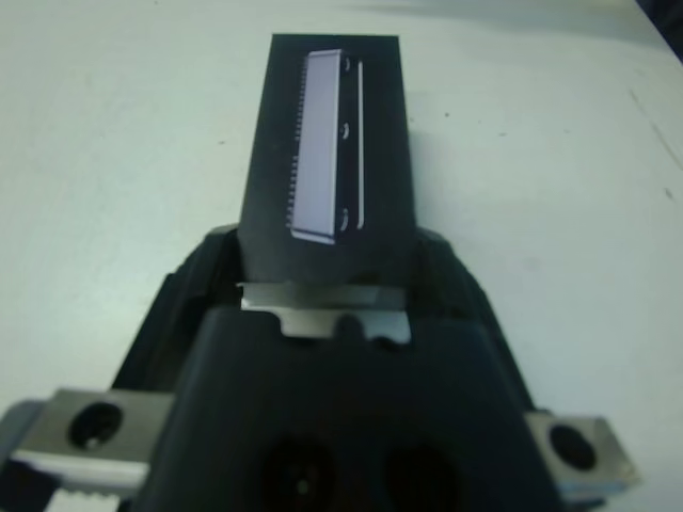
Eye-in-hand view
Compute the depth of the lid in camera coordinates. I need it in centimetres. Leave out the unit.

10.9

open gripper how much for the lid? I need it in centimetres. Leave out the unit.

5.4

